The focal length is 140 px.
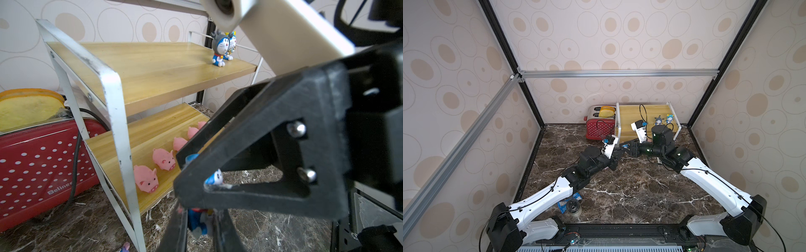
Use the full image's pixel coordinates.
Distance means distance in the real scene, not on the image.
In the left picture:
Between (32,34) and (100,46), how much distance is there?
27.0 cm

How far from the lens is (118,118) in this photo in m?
0.106

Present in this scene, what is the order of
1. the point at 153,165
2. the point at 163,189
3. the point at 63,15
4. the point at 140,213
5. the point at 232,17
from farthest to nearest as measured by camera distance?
the point at 63,15 > the point at 153,165 > the point at 163,189 > the point at 140,213 > the point at 232,17

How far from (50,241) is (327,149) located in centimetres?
48.1

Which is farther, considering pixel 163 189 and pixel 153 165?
pixel 153 165

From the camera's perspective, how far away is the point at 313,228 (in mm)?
396

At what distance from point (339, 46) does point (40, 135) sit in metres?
0.411

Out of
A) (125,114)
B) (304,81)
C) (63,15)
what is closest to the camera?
(304,81)

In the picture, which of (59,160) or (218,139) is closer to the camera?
(218,139)

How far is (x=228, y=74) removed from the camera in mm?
217

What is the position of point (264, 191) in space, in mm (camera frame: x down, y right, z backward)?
(31, 32, -71)

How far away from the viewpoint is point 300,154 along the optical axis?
66 millimetres

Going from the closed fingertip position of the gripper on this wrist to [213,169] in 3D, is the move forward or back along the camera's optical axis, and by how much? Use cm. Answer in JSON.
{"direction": "back", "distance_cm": 2.5}

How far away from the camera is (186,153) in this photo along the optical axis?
10.7 centimetres

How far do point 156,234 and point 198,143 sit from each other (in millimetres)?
331

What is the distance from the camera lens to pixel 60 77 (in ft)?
0.724

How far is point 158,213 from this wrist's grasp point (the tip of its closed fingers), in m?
0.331

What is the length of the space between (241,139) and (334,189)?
4.5 centimetres

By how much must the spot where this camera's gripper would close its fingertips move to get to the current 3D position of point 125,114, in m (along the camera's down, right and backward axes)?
(-0.059, -0.058, -0.014)

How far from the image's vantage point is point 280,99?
0.199 ft

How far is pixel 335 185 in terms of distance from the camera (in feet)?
0.202

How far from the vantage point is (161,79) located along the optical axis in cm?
15.7

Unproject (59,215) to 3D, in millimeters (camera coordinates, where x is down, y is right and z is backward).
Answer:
(195, -325, -325)

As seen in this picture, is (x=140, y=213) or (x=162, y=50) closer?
(x=140, y=213)

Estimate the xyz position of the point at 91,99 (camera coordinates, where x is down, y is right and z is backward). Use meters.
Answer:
(-0.021, -0.093, -0.120)

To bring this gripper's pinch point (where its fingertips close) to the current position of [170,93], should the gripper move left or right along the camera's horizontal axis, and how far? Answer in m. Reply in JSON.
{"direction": "left", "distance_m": 0.030}

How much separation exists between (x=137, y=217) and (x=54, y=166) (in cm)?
23.1
